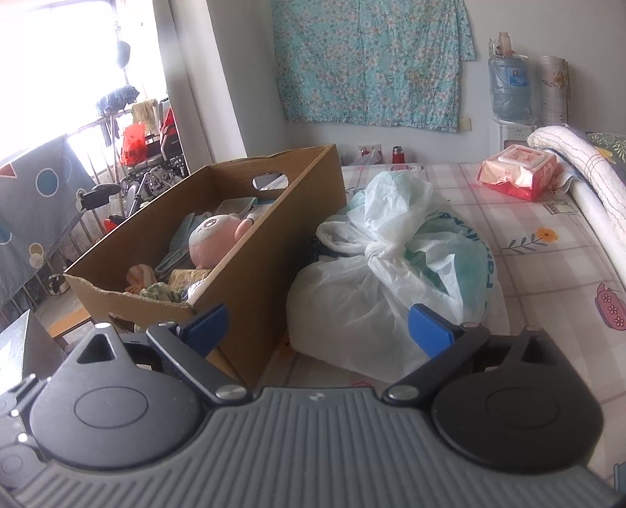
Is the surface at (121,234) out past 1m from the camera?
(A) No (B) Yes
(A)
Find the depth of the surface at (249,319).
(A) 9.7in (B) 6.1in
(A)
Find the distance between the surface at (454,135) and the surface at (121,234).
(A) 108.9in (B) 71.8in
(B)
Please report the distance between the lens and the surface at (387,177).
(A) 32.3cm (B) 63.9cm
(A)
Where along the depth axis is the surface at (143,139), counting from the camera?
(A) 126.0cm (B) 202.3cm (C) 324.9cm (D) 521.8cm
(B)
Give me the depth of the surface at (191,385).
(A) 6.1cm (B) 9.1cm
(A)
